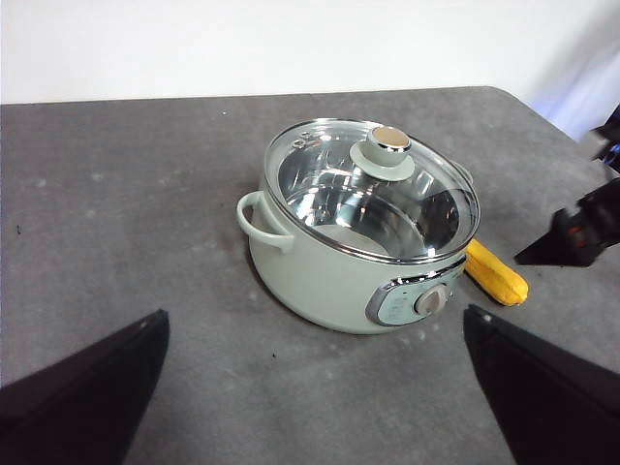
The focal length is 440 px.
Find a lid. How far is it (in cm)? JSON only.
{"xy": [382, 212], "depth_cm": 57.9}
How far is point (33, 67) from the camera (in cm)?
64.3
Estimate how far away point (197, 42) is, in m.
0.723
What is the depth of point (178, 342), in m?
0.448
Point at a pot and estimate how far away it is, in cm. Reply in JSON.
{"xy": [362, 227], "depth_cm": 59.5}
